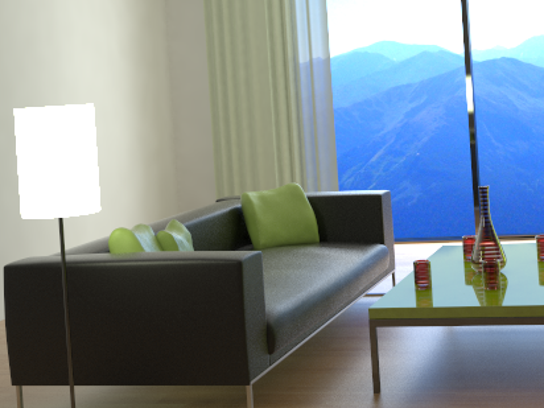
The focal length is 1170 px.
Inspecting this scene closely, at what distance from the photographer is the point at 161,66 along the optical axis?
9357 mm

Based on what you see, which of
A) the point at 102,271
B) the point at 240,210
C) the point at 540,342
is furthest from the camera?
the point at 240,210

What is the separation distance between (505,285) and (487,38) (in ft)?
33.2

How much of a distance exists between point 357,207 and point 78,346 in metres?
2.40

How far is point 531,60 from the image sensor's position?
47.9 ft

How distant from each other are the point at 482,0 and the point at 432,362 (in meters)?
10.2

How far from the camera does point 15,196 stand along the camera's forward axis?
7286 millimetres

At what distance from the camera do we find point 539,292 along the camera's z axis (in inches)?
190

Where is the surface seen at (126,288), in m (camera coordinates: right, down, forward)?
(-0.56, 0.32, 4.63)

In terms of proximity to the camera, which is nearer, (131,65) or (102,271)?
(102,271)

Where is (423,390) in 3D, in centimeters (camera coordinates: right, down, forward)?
(61, 75, 480)

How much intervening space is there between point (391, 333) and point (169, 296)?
168cm

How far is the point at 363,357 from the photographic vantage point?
17.9ft

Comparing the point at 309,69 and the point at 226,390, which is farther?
the point at 309,69

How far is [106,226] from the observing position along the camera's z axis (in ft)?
27.6

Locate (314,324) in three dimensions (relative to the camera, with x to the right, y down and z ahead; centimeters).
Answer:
(19, 53, 525)

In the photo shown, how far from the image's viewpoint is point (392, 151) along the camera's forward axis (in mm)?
15022

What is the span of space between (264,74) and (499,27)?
640cm

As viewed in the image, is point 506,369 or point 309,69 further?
point 309,69

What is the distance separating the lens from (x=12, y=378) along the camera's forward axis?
15.9 feet

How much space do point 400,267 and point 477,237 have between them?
255cm

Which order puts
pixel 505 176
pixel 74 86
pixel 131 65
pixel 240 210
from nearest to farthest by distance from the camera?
pixel 240 210, pixel 74 86, pixel 131 65, pixel 505 176

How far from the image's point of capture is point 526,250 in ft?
19.6
